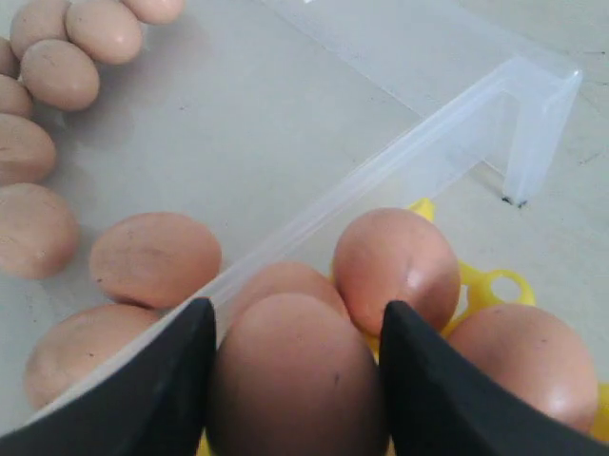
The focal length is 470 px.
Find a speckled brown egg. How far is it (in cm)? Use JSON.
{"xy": [153, 260], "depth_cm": 19.1}
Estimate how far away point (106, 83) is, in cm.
33.3
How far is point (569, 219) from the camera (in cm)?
21.3
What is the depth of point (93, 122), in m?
0.312
